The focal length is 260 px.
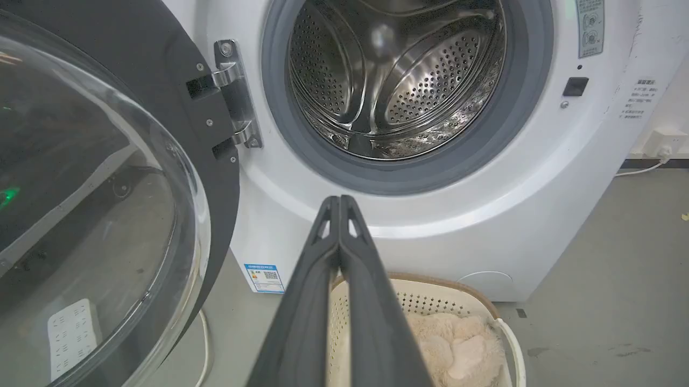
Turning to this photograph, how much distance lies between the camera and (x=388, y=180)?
0.413 m

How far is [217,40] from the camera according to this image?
0.997 feet

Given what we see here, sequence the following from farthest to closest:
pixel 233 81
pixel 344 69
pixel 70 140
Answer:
1. pixel 344 69
2. pixel 233 81
3. pixel 70 140

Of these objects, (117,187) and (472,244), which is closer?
(117,187)

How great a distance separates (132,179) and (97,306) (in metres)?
0.140

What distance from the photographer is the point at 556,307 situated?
1.836ft

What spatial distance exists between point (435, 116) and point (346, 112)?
142mm

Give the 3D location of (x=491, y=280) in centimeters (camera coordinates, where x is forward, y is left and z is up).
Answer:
(50.4, -29.7, -18.5)

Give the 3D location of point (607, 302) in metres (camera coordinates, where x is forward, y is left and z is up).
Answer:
(0.553, -0.606, -0.262)

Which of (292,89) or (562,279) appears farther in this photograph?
(562,279)

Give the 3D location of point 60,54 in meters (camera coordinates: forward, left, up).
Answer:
(0.175, 0.197, 0.094)

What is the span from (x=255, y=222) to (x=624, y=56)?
0.535 metres

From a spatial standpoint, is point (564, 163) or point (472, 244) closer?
point (564, 163)

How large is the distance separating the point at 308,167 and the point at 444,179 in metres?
0.206

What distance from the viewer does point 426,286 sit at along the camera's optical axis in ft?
1.584

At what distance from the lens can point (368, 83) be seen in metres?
0.407

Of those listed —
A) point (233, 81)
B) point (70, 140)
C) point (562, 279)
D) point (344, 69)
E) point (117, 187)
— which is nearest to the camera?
point (70, 140)

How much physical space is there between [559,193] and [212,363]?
69.3 cm

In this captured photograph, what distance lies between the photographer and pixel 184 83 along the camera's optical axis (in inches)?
10.12

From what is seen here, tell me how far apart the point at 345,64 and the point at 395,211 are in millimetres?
245

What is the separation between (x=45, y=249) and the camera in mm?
216

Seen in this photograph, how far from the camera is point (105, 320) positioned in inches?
10.31

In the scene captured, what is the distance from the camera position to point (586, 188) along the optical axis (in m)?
0.355
